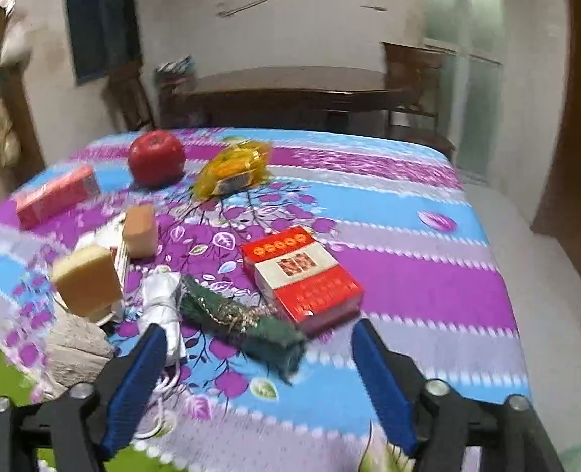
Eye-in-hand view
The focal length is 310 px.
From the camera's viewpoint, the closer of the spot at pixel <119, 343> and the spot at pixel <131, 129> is the spot at pixel <119, 343>.
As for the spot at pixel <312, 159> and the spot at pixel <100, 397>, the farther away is the spot at pixel <312, 159>.
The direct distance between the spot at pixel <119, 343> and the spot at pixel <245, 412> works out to 4.2 inches.
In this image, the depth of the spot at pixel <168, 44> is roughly 78.4 inches.
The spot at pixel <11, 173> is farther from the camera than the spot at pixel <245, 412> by 40.7 inches.
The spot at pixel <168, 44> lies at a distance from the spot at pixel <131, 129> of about 34.4 inches.
